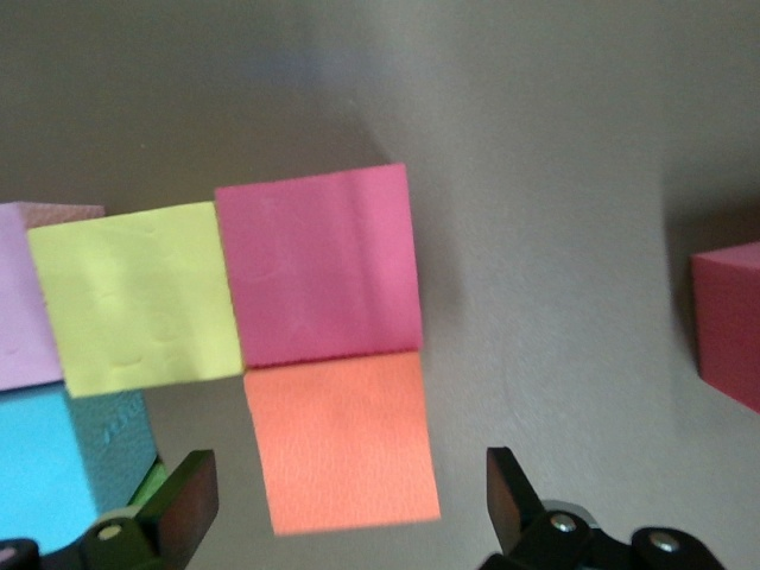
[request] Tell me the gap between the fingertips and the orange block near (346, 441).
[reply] 1.2 centimetres
